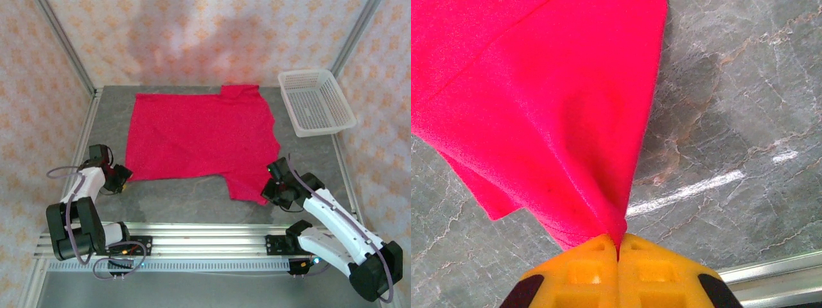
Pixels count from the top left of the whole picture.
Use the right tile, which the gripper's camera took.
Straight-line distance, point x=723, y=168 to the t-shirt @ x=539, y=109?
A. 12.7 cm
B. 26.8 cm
A
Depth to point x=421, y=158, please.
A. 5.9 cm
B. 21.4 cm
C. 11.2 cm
B
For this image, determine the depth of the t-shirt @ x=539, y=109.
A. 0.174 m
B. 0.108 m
A
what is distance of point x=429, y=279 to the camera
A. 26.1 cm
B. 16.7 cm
A
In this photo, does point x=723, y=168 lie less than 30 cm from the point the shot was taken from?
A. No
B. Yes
B
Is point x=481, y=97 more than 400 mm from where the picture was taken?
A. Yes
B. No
B
